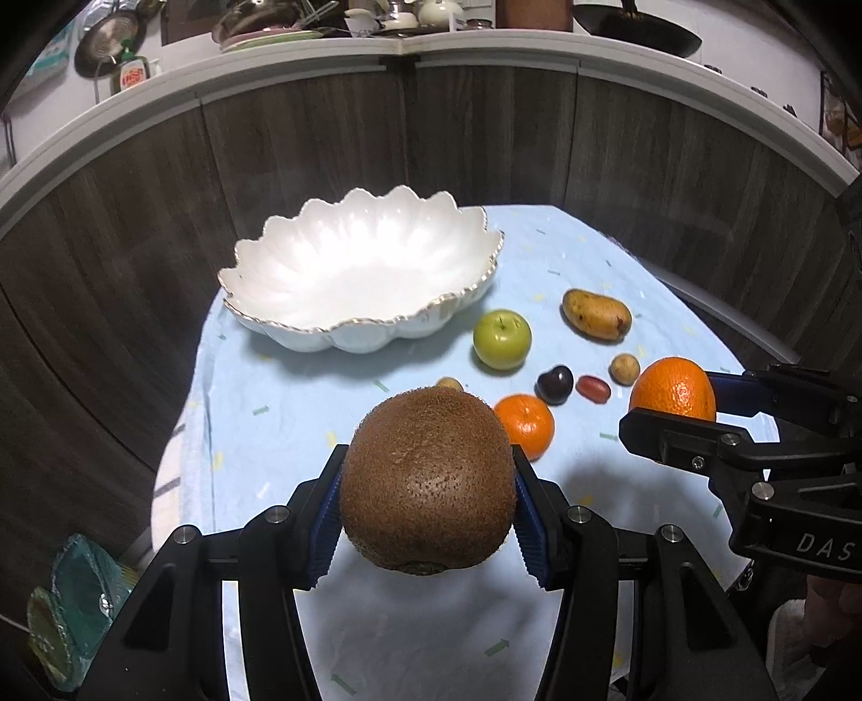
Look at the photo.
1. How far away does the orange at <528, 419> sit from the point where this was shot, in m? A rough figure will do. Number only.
0.20
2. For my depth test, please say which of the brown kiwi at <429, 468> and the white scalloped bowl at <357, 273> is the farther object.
white scalloped bowl
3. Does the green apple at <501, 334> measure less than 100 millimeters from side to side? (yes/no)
Yes
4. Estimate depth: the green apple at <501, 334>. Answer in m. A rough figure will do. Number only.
0.25
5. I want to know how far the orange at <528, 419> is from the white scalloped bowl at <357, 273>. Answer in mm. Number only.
263
